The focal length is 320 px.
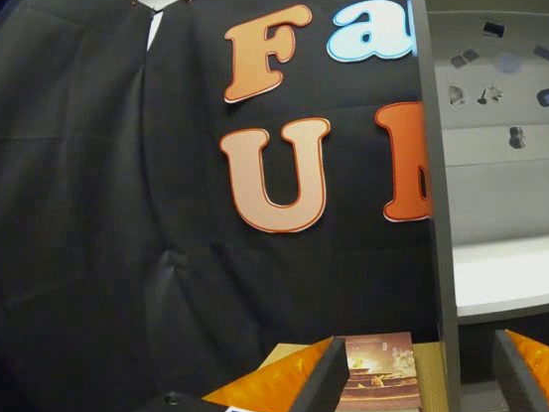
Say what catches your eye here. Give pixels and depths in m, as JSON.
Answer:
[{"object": "cabinet", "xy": [546, 162], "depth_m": 0.413}]

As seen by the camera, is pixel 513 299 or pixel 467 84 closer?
pixel 513 299

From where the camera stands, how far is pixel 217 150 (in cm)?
87.7

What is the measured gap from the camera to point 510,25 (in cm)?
41.2

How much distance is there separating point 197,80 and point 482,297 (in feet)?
3.136

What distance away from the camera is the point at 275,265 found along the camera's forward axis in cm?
84.1

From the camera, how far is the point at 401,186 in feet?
2.159

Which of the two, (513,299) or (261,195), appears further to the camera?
(261,195)

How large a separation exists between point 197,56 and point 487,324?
113.0 cm

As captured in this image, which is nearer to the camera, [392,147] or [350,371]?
[350,371]

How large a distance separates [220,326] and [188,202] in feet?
1.409

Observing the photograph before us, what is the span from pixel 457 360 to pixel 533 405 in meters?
0.273

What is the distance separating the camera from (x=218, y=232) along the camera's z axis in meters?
0.927

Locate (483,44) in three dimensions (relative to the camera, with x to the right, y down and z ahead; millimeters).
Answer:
(373, -373, 445)

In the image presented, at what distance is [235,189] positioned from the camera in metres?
0.862

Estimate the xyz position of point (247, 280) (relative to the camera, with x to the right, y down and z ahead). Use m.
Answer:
(-0.089, 0.236, 0.900)

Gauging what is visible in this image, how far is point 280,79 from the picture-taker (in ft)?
2.529

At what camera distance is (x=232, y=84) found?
83.7 cm
